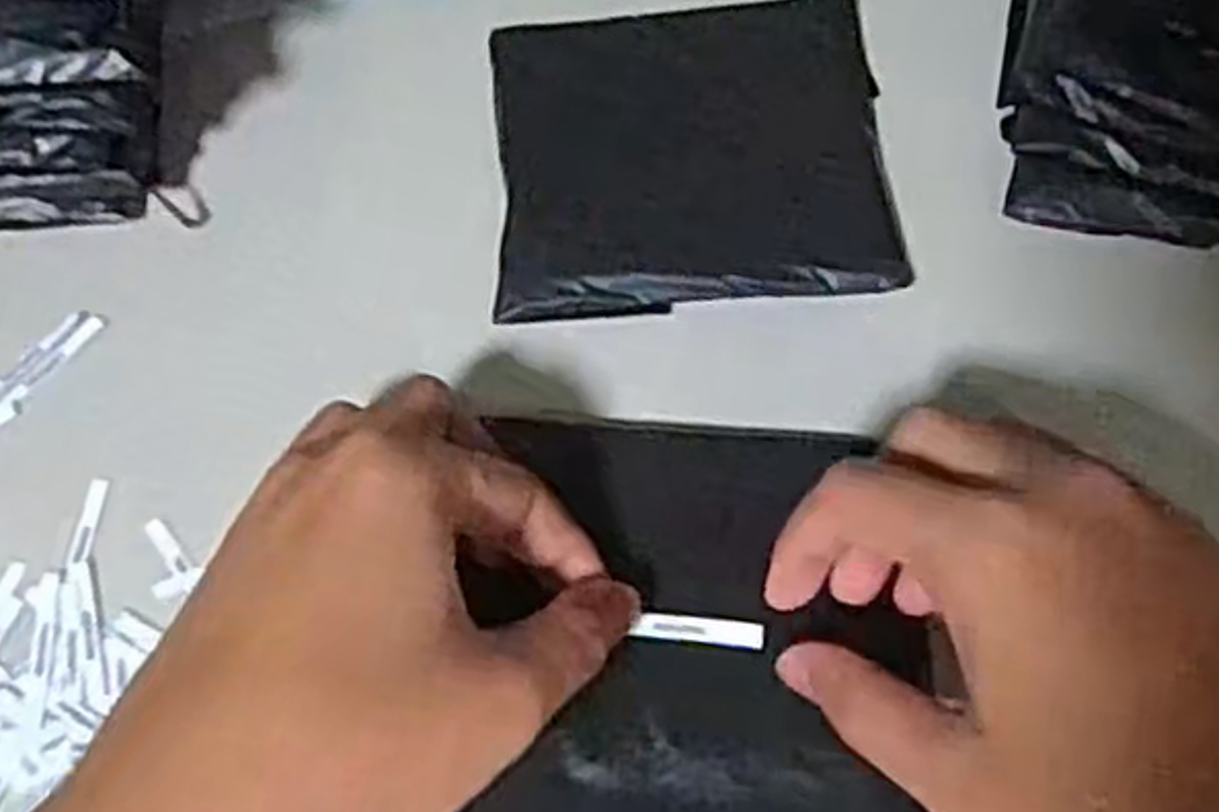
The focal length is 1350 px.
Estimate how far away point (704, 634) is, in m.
0.359
